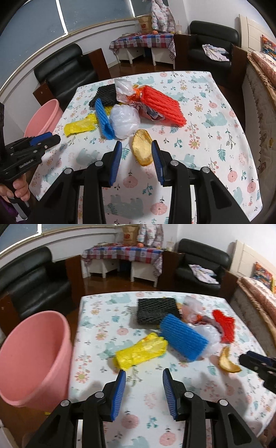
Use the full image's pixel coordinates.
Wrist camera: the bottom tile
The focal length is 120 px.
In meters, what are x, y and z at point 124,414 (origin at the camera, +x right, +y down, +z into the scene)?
(-0.019, 0.106, 0.137)

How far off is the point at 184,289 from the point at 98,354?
1.369 m

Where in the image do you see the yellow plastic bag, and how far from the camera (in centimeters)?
(142, 350), 18.5 centimeters

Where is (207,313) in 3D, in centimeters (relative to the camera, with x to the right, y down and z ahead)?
(21.0, -7.0, 31.7)

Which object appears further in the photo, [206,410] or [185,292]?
[185,292]

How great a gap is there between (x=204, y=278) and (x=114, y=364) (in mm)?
1355

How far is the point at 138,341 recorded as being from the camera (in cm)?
22.0

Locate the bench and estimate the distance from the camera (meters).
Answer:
(97, 322), 0.258 meters

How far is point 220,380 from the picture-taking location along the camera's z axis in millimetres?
172

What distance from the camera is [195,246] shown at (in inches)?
48.74

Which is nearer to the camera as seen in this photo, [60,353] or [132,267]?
[60,353]

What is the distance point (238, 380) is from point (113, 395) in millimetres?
245

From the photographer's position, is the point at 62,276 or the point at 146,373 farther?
the point at 62,276

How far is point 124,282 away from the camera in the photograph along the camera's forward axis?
5.357ft

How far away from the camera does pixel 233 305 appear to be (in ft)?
3.222

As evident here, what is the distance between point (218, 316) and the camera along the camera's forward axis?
8.17 inches

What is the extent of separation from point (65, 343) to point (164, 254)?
4.581 feet

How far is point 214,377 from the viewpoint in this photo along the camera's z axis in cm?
17.7

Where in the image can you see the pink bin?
(34, 359)

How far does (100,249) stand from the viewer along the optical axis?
1388 mm
